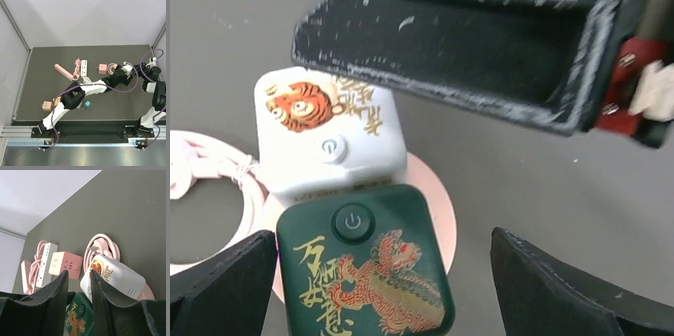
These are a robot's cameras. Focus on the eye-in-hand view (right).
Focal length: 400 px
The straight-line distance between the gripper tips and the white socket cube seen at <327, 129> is 0.048 meters.
